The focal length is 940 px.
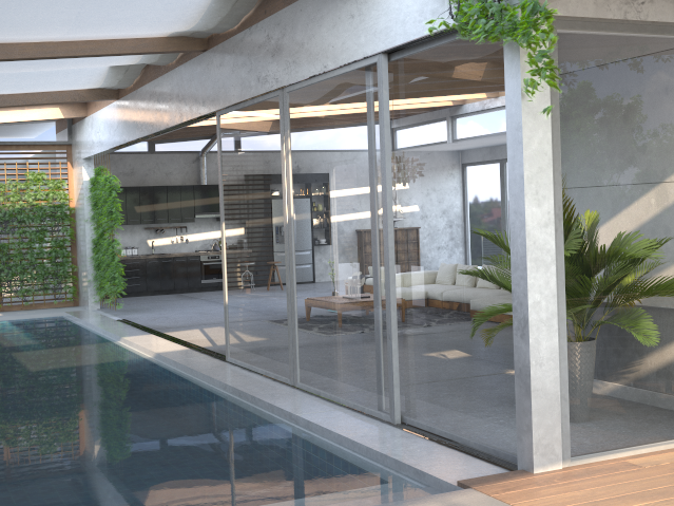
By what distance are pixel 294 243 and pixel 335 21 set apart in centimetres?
205

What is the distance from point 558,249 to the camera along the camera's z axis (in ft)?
18.3

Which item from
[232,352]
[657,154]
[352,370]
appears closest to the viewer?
[657,154]

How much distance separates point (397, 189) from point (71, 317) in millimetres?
10433

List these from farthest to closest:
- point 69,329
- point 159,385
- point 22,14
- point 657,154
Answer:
point 69,329 > point 159,385 > point 22,14 > point 657,154

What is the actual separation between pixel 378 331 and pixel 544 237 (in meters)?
1.96

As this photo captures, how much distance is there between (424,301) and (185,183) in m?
14.3

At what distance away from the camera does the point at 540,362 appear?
217 inches

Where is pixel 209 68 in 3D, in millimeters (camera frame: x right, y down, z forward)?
(-1407, -2036, 10212)

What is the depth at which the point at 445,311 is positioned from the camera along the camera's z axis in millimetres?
6426

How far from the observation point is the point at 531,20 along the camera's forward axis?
506 cm

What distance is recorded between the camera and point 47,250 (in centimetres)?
1728

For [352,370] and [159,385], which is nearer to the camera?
[352,370]

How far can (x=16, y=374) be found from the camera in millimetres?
10147

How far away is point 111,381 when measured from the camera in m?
9.50

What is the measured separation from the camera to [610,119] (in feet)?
19.0

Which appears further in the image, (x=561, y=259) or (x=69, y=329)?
(x=69, y=329)

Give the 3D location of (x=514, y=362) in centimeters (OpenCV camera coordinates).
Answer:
(105, 65, 563)

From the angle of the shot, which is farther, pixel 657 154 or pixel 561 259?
pixel 657 154

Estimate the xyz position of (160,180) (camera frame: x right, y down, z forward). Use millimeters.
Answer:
(-3806, -1573, 20002)

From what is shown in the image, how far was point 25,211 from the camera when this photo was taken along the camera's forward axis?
16.9 meters

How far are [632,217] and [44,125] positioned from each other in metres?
13.7

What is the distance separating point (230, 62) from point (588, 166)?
490 cm
